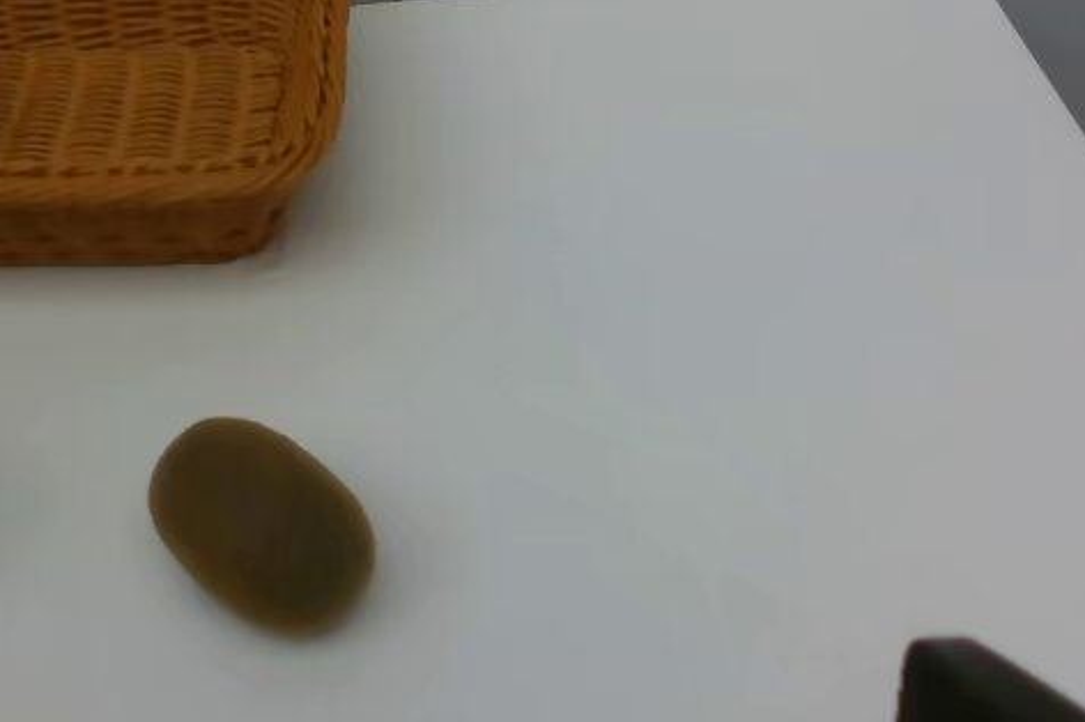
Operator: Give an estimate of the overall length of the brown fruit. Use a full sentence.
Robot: The object referred to as the brown fruit is roughly 0.081 metres long.
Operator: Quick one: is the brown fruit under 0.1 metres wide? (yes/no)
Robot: yes
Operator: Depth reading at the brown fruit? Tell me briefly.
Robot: The scene depth at the brown fruit is 0.428 metres.
